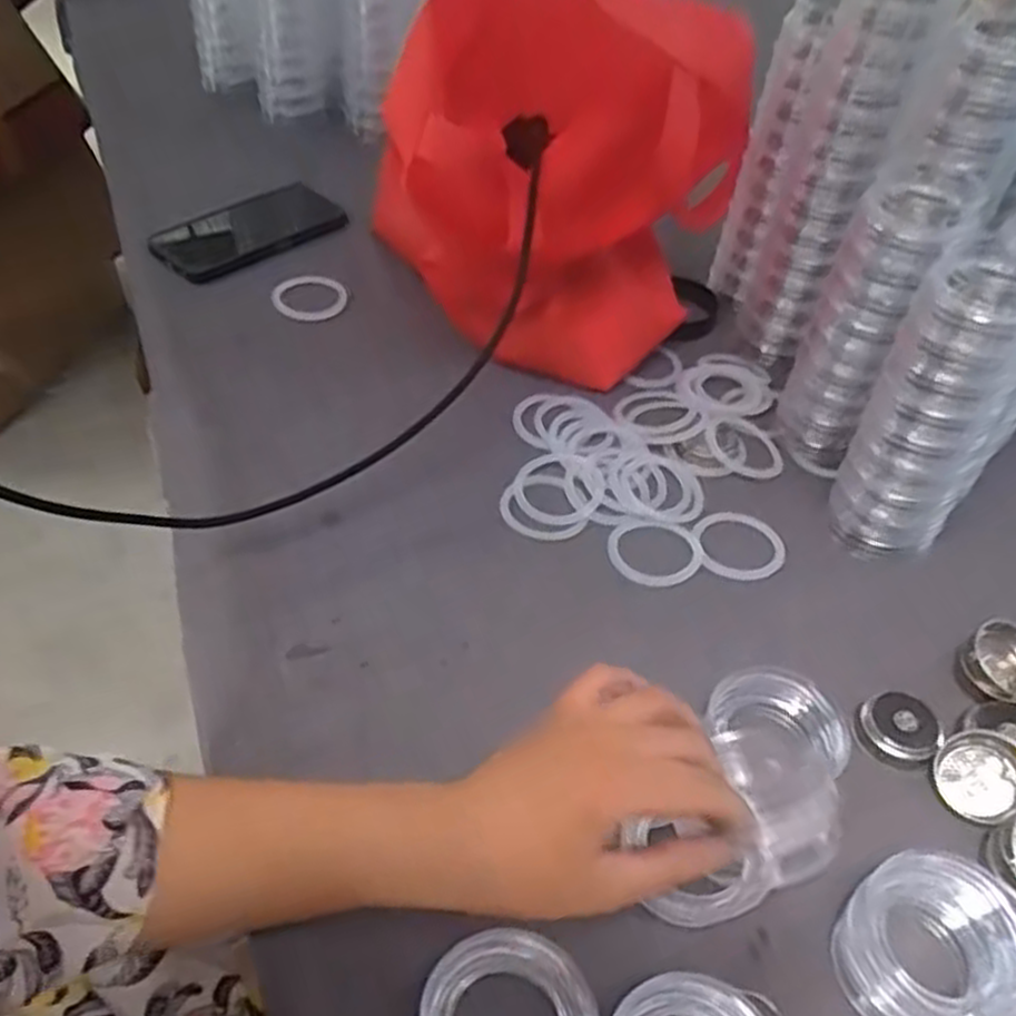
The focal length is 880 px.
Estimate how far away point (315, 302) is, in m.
0.709
